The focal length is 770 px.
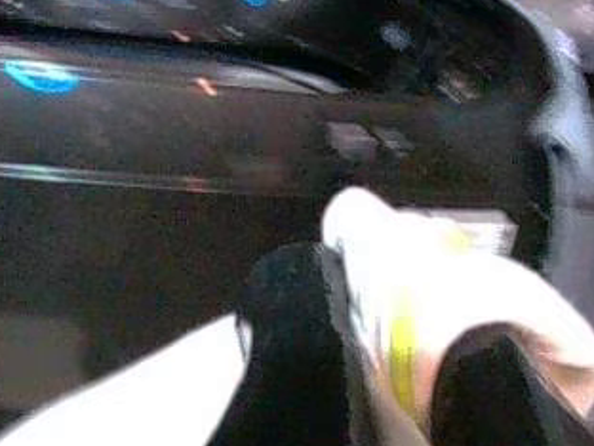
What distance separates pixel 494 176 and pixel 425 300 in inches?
14.32

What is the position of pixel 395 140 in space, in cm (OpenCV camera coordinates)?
(5.2, -4.4, 41.2)

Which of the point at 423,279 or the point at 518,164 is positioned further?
the point at 518,164

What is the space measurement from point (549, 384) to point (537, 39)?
420 millimetres

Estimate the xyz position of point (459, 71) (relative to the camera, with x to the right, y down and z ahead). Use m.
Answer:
(0.104, -0.096, 0.493)

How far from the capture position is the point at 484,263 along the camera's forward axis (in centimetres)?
8.8

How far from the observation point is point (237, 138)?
391 millimetres

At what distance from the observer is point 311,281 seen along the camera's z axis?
87 mm

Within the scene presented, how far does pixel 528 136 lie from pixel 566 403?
0.384 m

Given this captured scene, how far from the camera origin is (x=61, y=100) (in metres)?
0.365

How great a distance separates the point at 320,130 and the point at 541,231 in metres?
0.149

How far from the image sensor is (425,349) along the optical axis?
0.259ft

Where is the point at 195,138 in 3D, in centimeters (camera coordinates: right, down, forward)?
(-5.1, -4.2, 38.6)

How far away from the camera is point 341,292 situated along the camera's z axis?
8.6cm

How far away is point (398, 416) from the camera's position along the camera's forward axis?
0.238 feet

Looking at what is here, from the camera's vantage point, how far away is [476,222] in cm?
43.3

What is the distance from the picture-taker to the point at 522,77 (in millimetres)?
451

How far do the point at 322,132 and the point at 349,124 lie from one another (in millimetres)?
15

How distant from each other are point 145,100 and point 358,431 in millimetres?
330
